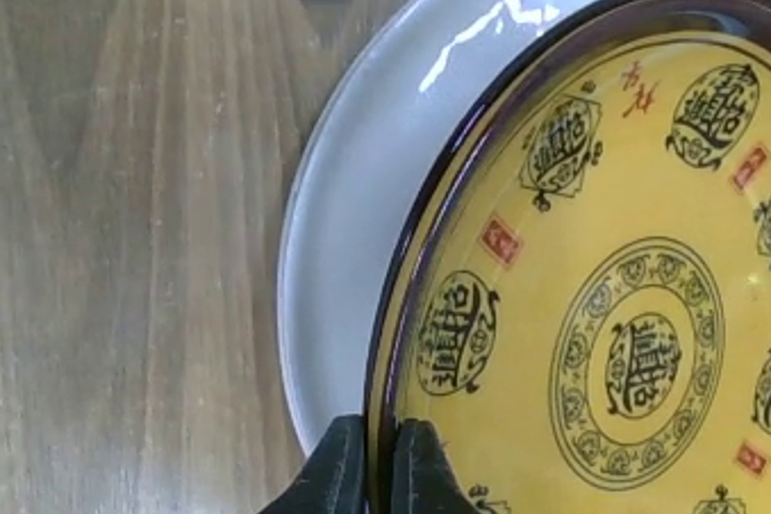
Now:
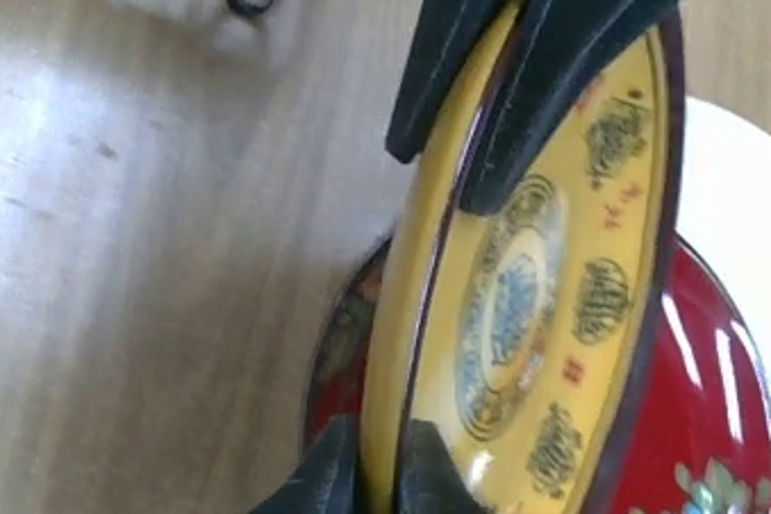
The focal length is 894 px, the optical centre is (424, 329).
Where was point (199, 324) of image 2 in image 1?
[83, 347]
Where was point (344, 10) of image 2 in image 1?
out of view
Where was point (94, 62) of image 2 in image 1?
out of view
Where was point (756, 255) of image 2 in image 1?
out of view
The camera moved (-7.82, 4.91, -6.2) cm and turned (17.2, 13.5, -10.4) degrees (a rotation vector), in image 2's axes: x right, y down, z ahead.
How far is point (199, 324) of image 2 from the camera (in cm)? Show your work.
In image 1: (83, 347)
Lens distortion: small
Corrected for the turn = (83, 347) rotated by (-17.2, -13.5, 10.4) degrees = (-235, 550)
Parallax in x = -235 - 199 = -434 px
Pixels from centre = -235 - 424 = -659 px
Depth = (focal length × move right - pixels from centre × move ahead) / parallax = (894 × (-7.82) - (-659) × (-6.2)) / (-434) = (-6991.08 - 4085.8) / (-434) = -11076.88 / (-434) = 25.5 cm
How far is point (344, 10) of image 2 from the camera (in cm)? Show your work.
In image 1: out of view, so can't triangulate
Depth by eye ≈ 29.0 cm
